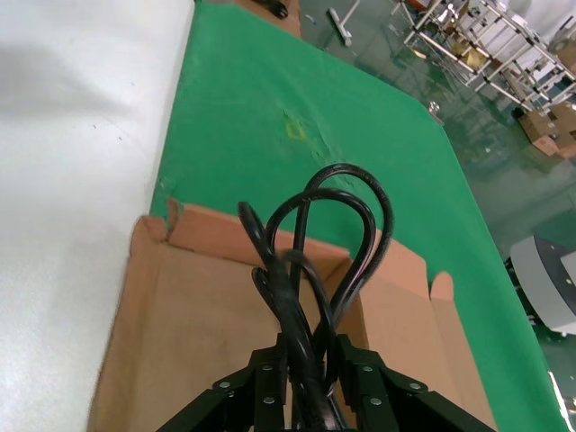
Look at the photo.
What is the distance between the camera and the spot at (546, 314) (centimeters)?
179.4 centimeters
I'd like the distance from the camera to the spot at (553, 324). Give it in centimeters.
179.0 centimeters
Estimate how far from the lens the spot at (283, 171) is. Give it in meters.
0.460 meters
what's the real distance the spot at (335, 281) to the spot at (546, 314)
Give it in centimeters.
195.8 centimeters
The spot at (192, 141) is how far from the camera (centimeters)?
41.1 centimeters
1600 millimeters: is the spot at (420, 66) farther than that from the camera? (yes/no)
yes
